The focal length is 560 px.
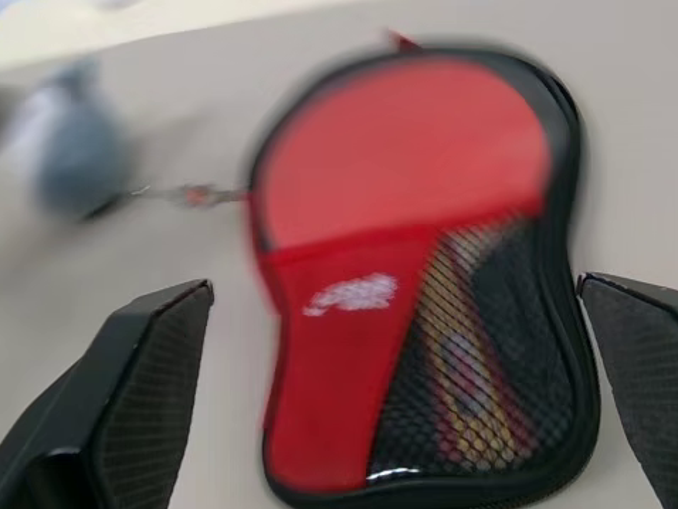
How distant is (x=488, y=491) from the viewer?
17.1 cm

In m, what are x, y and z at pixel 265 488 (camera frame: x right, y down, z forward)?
(-0.026, 0.083, 0.200)

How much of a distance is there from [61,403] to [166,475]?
2.2cm

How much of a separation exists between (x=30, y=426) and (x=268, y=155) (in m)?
0.267

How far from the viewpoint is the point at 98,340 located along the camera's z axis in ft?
0.241

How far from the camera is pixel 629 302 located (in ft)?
0.289

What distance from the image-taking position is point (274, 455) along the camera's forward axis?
0.196 m

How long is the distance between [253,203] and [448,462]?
0.168 metres

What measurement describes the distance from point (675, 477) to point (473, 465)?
4.17 inches

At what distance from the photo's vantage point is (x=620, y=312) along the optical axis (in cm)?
9.1

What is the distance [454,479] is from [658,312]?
0.115m

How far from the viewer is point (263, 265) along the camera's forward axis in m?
0.262

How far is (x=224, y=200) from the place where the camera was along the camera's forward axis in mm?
316

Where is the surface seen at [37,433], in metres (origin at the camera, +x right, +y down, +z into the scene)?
(-0.033, 0.020, 0.061)

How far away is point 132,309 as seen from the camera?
8.1 cm

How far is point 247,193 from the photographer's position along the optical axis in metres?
0.304

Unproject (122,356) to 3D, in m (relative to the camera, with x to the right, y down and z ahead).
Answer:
(-0.027, 0.013, 0.070)
